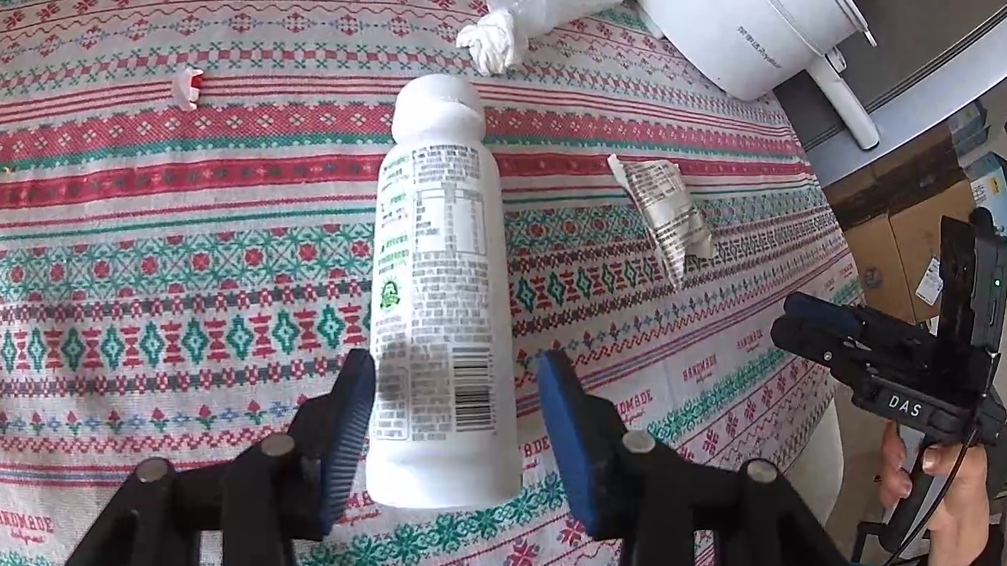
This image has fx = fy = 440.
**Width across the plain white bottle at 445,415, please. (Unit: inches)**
roughly 1.7 inches

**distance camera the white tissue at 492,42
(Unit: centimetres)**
I'd estimate 21.7 centimetres.

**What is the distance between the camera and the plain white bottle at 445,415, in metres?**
It's about 0.108 metres away.

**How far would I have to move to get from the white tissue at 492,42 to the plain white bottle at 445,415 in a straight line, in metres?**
That's roughly 0.193 metres.

